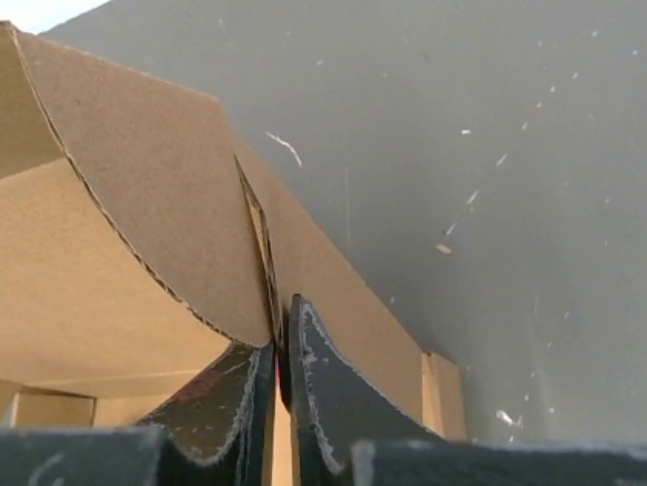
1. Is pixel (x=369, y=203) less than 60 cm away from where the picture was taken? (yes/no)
yes
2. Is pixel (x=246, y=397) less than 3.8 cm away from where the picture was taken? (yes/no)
no
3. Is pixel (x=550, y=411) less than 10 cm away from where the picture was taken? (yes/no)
no
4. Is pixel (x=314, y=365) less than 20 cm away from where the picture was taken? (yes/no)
yes
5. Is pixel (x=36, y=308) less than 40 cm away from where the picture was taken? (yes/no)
yes
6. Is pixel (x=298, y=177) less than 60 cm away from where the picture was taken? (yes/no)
yes
